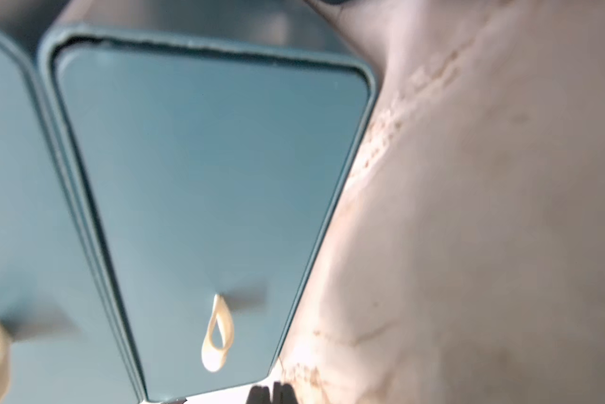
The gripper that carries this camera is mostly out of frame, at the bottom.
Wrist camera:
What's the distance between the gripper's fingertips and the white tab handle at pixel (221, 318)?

About 3.4cm straight-line.

